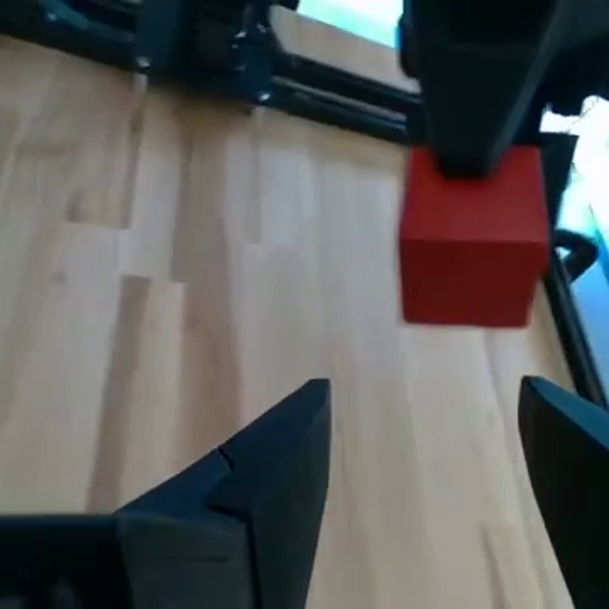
Seen from the camera, the red block lies at a depth of 11.6 cm.
I need to move sideways to line up with the red block, and the move is 0.9 cm right.
